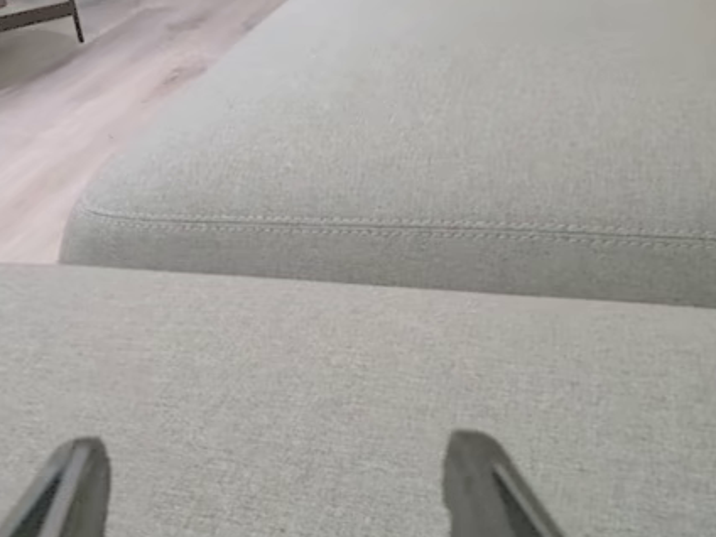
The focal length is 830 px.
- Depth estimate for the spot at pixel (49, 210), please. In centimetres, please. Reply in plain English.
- It's 148.3 cm away.
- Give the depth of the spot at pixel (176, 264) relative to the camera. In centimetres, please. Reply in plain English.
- Looks like 58.2 cm.
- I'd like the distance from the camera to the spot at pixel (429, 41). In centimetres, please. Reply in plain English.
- I'd say 76.9 cm.
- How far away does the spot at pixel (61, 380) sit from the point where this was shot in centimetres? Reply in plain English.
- 33.3 cm.
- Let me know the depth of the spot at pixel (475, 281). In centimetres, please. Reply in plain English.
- 53.4 cm, roughly.
